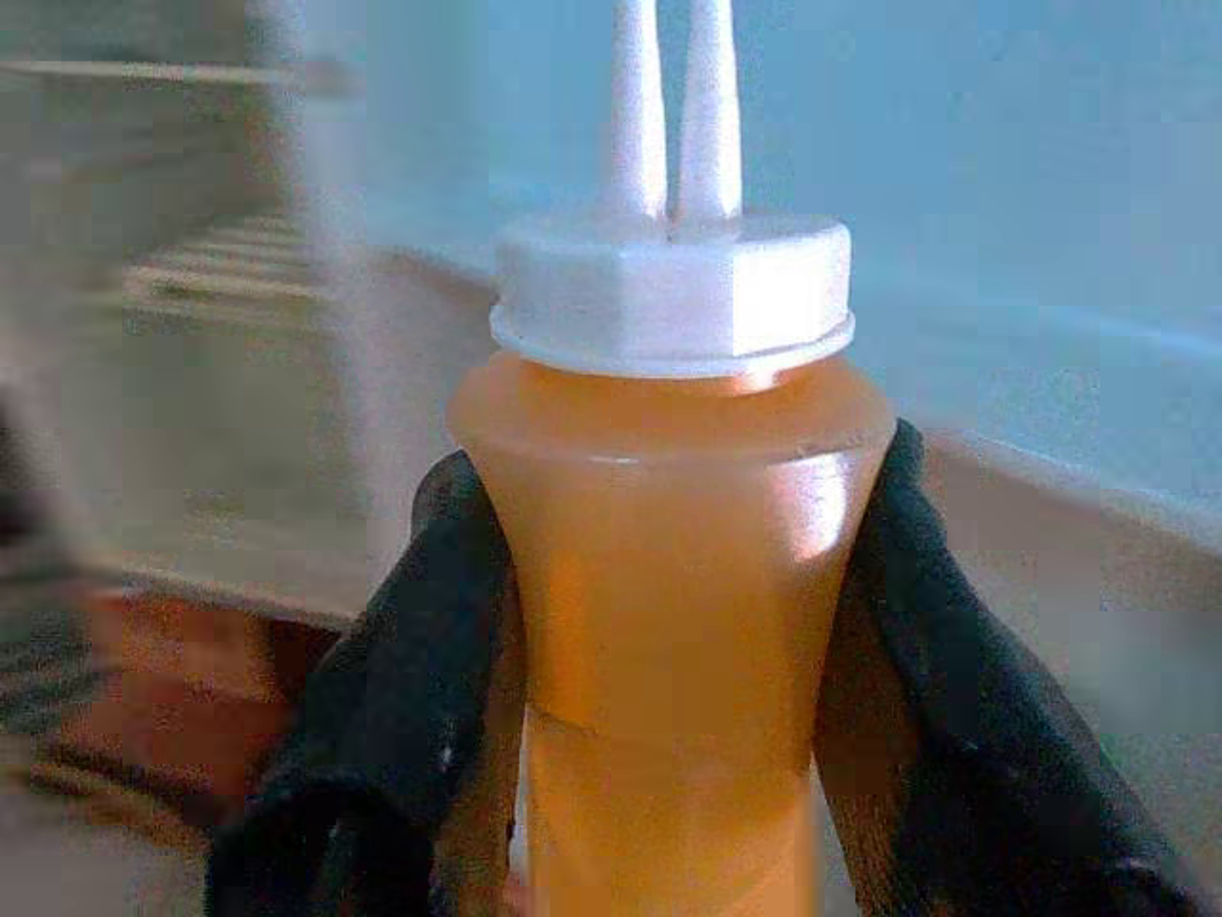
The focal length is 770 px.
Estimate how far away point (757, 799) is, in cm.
8.2
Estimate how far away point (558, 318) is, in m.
0.07
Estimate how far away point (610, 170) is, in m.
0.07
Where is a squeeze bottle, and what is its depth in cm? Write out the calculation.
Location: (673, 438)
Edges: (472, 458), (881, 458)
Size in the image = 881 − 472 = 409 px
True size ≈ 3.7 cm
Depth = focal length × true size ÷ size in the image = 770 × 3.7 ÷ 409 = 7.0 cm
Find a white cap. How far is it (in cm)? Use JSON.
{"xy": [621, 287], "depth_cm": 6.2}
